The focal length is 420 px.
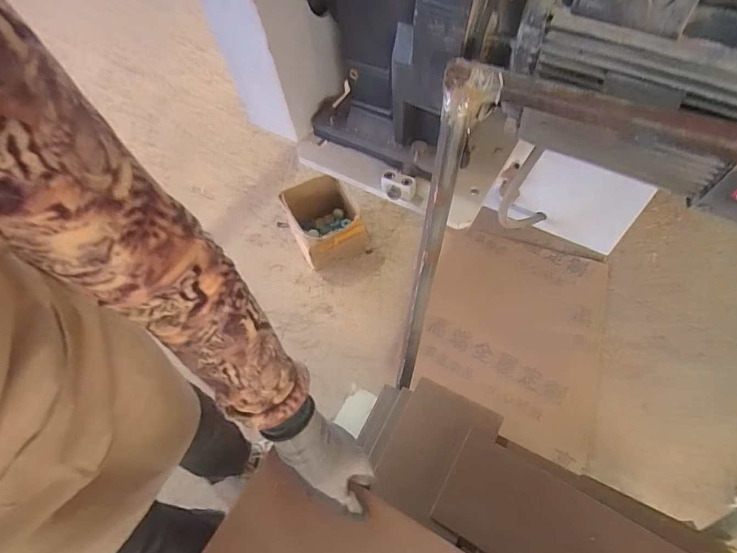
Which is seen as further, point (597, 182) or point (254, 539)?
point (597, 182)

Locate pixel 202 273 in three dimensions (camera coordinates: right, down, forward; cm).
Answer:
(-12.0, -0.2, 31.6)

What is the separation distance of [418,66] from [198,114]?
5.245 ft

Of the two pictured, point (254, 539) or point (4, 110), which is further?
point (254, 539)

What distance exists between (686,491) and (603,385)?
0.28 m

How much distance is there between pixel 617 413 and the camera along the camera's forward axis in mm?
1032

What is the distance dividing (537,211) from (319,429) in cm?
90.7

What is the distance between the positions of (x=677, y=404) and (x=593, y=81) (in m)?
0.94

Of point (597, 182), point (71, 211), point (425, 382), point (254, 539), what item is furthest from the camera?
point (597, 182)

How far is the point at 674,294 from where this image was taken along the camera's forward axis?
1.17 metres

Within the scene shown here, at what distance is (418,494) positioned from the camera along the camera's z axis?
0.62 meters

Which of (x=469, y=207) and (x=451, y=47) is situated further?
(x=469, y=207)

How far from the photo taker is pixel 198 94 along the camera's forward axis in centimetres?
196.4

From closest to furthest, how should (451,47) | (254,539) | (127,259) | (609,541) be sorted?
(127,259) < (254,539) < (451,47) < (609,541)

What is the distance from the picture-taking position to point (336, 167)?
0.72m

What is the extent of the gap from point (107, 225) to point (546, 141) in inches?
20.55

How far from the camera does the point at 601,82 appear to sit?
0.45m

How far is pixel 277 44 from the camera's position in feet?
2.33

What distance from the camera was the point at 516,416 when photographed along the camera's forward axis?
105.2 centimetres

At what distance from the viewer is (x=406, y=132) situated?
68.2cm

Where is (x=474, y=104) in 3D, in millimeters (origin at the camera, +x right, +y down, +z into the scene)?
(119, -193, 468)

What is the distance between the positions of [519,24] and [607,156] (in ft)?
0.63

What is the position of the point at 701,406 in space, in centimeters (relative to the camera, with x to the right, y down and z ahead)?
(83.1, 32.4, 101.2)
